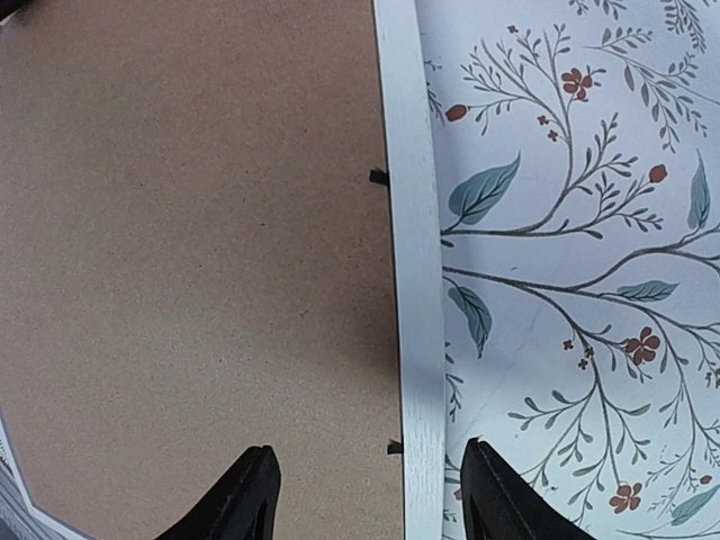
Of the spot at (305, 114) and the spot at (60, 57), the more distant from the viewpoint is the spot at (60, 57).
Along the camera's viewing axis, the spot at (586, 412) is 0.128 m out.
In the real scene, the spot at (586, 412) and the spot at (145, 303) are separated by 0.195 m, point to point.
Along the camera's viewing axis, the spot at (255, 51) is 0.138 m out.
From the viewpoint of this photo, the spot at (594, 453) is 0.128 m away.
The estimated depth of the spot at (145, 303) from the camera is 0.155 m.
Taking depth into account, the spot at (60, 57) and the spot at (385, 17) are 0.204 m apart.
